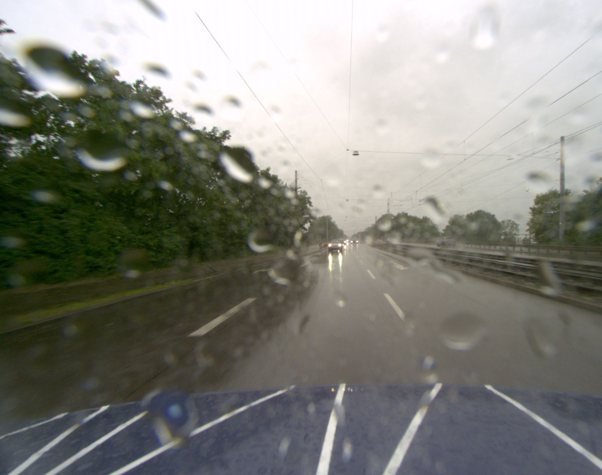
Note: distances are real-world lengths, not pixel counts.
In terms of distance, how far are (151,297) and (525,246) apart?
108 ft

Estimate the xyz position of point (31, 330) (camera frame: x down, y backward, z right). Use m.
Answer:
(1.77, -6.19, -4.98)

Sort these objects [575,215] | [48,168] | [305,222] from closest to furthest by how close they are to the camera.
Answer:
[48,168] < [575,215] < [305,222]

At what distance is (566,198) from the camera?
26.3 metres

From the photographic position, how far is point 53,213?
11.4 metres

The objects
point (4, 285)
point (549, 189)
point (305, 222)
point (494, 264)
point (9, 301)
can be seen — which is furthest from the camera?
point (305, 222)

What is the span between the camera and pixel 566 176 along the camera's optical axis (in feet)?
86.4

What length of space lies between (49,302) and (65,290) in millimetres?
2111

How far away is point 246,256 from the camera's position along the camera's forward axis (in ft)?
79.9

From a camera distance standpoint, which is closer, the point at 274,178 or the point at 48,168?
the point at 48,168

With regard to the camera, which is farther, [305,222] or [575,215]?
[305,222]

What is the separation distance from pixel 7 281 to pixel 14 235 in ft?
4.67

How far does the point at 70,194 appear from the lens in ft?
39.5

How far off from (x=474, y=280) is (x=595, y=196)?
1014 inches

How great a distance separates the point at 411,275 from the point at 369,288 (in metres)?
3.31

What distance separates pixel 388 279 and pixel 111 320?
8204 millimetres

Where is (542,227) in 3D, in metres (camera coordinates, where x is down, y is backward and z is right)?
(-1.26, -31.45, 30.37)

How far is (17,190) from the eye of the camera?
10441 millimetres

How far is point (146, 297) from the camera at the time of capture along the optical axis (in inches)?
356

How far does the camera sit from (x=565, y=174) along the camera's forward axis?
86.4ft

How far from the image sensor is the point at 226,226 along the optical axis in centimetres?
2073

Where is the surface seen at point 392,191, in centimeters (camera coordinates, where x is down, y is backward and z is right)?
(-613, -3703, 1254)

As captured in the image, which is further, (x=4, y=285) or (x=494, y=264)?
(x=494, y=264)
